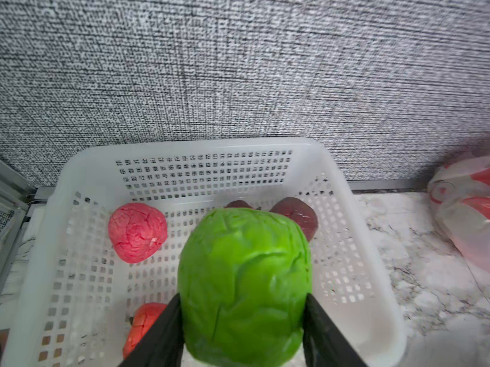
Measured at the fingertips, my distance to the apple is 26 millimeters.
